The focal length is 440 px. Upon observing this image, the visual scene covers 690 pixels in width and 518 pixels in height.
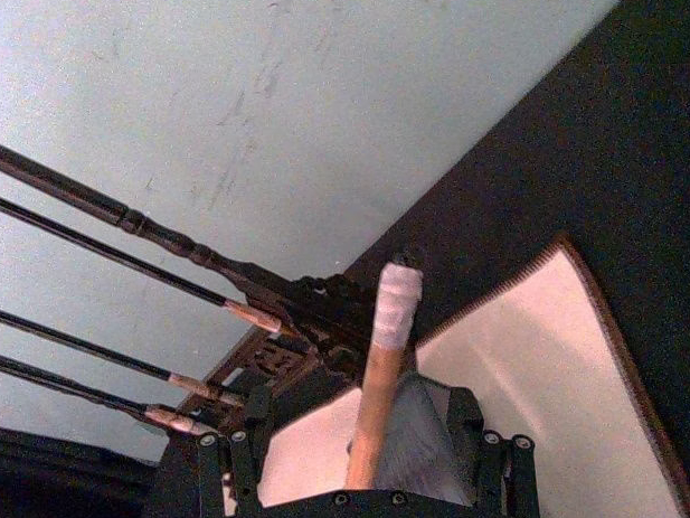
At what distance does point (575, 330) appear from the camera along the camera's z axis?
0.689 feet

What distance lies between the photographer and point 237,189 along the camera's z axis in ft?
1.384

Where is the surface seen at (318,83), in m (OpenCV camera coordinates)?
(-0.021, -0.137, 0.343)

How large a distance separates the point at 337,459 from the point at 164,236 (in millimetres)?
213

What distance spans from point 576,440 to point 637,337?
51 millimetres

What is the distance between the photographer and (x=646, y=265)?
19.6cm

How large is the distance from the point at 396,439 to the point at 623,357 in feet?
0.345

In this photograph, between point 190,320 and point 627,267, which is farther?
point 190,320

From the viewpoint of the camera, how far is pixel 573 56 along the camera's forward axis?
0.302 m

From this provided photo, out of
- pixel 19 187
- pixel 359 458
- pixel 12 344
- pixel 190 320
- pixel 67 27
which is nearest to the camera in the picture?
pixel 359 458

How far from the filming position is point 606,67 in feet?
0.885

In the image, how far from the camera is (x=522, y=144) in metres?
0.311

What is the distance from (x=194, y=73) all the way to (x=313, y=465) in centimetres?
33.1

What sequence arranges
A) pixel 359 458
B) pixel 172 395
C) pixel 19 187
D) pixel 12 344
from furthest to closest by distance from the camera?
pixel 172 395 > pixel 12 344 > pixel 19 187 > pixel 359 458

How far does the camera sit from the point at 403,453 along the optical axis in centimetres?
19.9

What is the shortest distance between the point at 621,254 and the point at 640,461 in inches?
3.65

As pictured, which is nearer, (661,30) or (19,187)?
(661,30)

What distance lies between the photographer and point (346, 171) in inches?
15.80

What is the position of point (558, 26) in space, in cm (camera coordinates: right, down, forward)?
(14.8, -16.1, 30.4)

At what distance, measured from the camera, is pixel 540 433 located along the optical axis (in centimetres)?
20.2

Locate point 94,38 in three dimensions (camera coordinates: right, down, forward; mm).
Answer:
(-188, -165, 326)

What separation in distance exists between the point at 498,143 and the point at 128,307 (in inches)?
19.21

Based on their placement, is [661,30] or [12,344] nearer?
[661,30]
